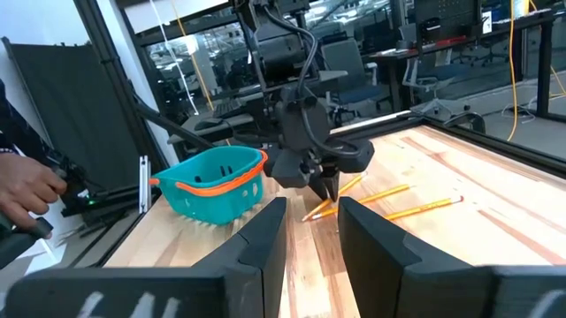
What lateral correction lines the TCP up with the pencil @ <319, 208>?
Something like 0.044 m to the right.
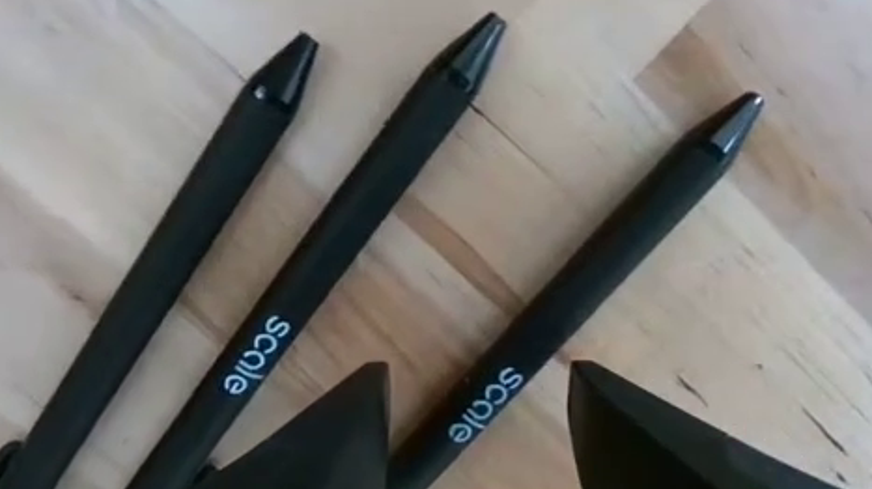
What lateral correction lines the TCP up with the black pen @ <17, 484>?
Something like 0.097 m to the left.
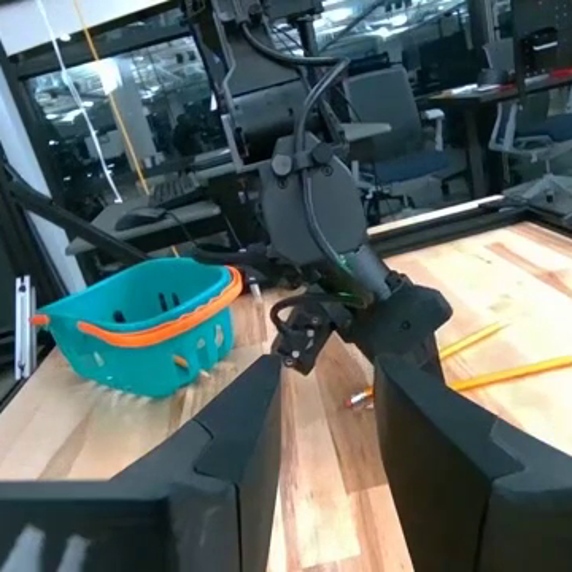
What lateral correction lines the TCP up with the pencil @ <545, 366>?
Something like 0.201 m to the right.
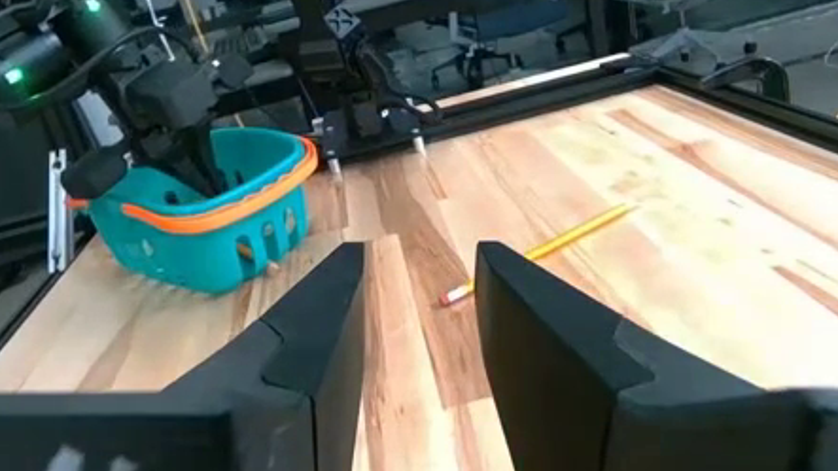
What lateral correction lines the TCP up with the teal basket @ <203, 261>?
Something like 0.144 m to the left.
